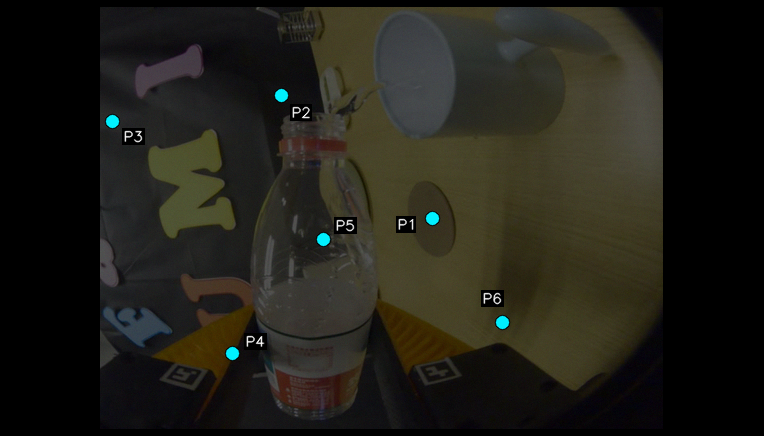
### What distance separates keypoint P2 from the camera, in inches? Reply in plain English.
About 26.1 inches from the camera.

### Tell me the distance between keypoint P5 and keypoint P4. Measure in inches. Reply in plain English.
Looks like 2.6 inches.

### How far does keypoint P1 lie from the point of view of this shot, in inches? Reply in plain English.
It's about 14.6 inches away.

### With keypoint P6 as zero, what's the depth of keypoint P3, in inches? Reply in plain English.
Estimated 9.2 inches.

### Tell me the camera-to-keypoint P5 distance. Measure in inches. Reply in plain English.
4.0 inches or so.

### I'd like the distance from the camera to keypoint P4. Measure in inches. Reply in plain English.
Somewhere near 3.2 inches.

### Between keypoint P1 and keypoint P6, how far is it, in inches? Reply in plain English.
That's roughly 7.5 inches.

